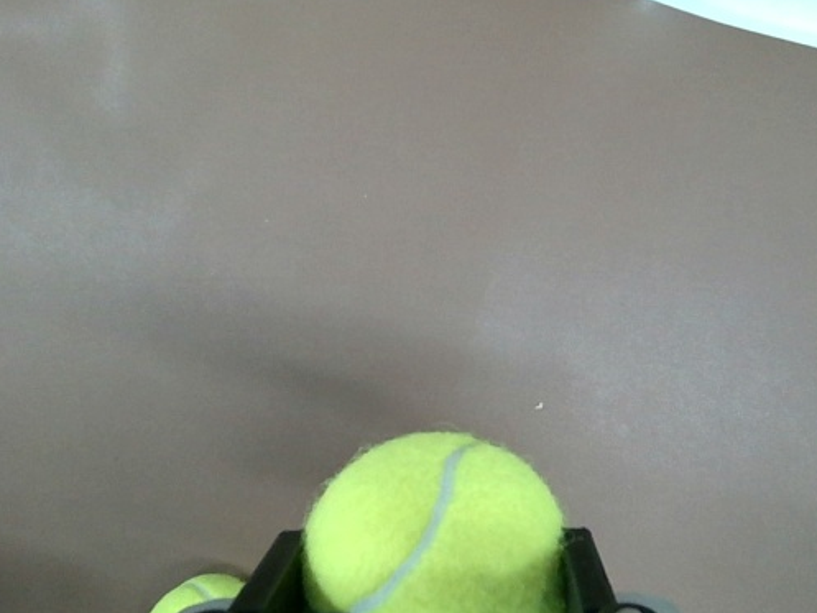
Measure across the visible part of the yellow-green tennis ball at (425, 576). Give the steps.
Physical size ≈ 5.5 cm
Edges: (304, 576), (559, 576)
Size in pixels = 559 - 304 = 255 px
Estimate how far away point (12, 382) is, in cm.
41.1
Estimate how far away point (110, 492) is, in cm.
40.3
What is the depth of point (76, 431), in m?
0.407
